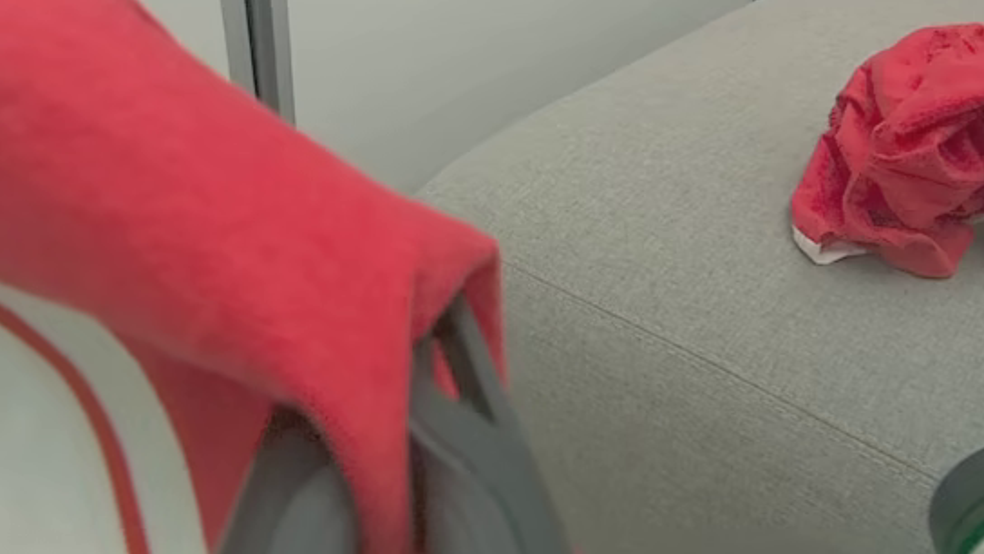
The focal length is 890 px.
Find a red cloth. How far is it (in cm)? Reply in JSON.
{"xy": [939, 111], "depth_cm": 42.6}
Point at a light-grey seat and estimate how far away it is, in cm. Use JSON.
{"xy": [762, 391], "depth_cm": 43.9}
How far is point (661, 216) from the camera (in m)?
0.535
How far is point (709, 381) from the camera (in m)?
0.454
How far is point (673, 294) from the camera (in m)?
0.488
